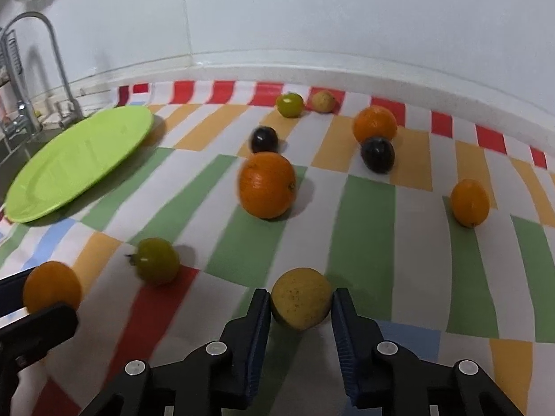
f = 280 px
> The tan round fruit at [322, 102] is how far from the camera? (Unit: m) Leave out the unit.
0.283
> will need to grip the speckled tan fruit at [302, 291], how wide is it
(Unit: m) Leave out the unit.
0.026
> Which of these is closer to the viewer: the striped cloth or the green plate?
striped cloth
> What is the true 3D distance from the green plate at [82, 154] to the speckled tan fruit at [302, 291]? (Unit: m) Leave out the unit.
0.326
